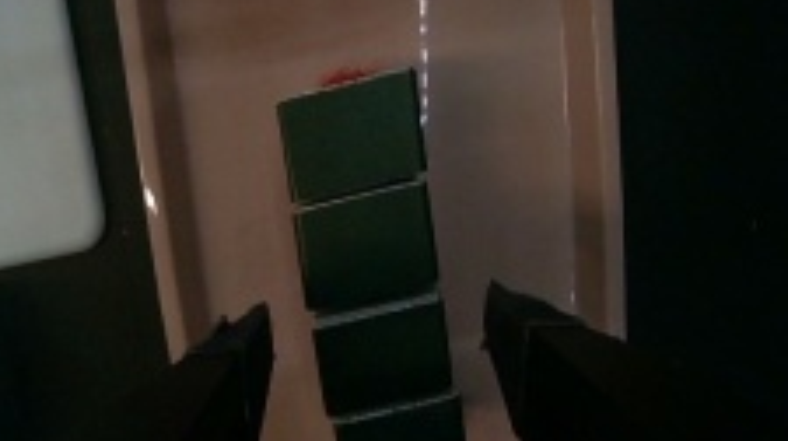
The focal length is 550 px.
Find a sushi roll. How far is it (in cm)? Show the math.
Location: (369, 285)
Opposite edges: (301, 263), (432, 235)
Span in pixels = √((432 - 301)² + (263 - 235)²) = 134 px
True span ≈ 3.5 cm
Distance = focal length × true span / span in pixels = 550 × 3.5 / 134 = 14.4 cm
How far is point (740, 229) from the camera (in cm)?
20.7
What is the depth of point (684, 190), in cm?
20.4
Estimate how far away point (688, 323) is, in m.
0.211
